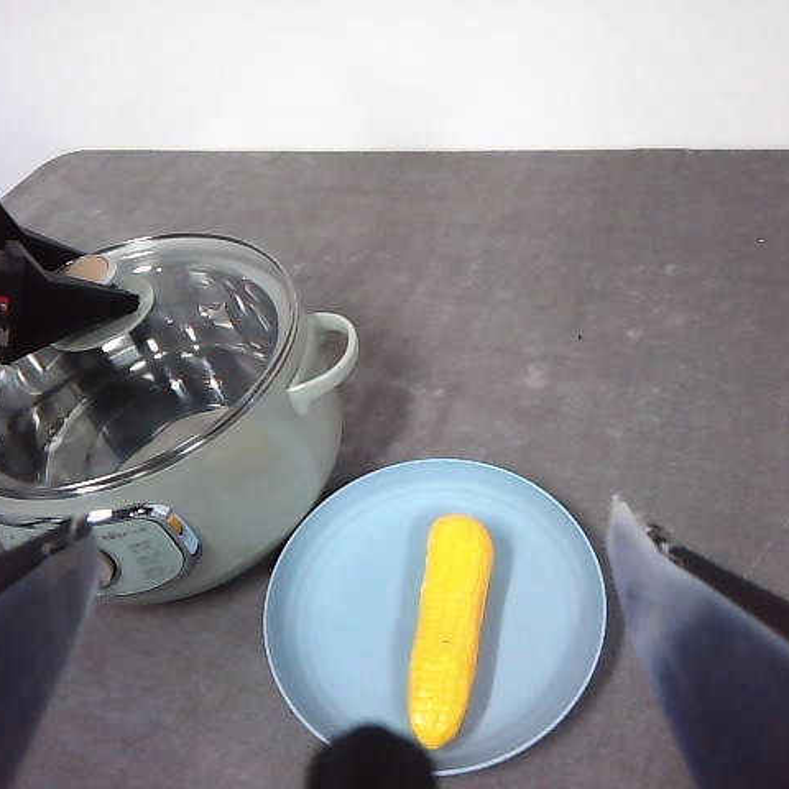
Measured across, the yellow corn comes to 3.4 cm.
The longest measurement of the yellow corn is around 12.8 cm.
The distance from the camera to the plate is 47.6 cm.
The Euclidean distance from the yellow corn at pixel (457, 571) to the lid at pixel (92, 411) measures 30.0 cm.
